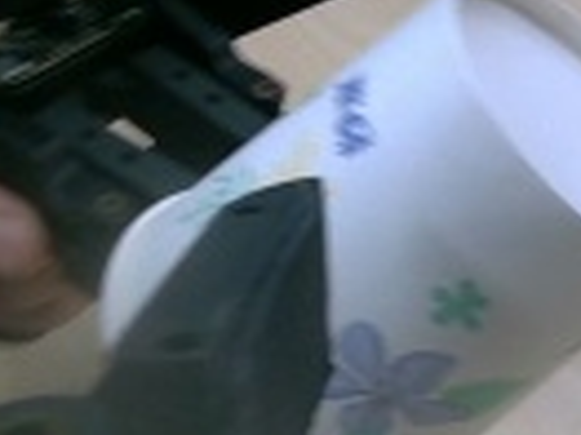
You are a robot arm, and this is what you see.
<question>I wonder if the cup near (450, 237) is further away from the camera than the spot at (259, 246). Return a boolean.</question>
<answer>true</answer>
<question>I wonder if the spot at (516, 241) is further away from the camera than the spot at (37, 415). Return a boolean.</question>
<answer>true</answer>
<question>how far is the spot at (516, 241) from the cup near (450, 237) in real life</question>
<answer>Around 1.0 cm.</answer>
<question>Work out how far the spot at (352, 272) is from the camera's viewpoint.</question>
<answer>Looks like 14.6 cm.</answer>
<question>What's the distance from my viewpoint to the spot at (357, 379)?</question>
<answer>It's about 15.2 cm away.</answer>
<question>Checking: how far is the spot at (427, 330) from my camera right now?</question>
<answer>14.4 cm.</answer>
<question>The spot at (432, 299) — depth?</question>
<answer>Maybe 14.1 cm.</answer>
<question>From the spot at (259, 246), how far is the spot at (37, 415)?</question>
<answer>roughly 2.2 cm</answer>
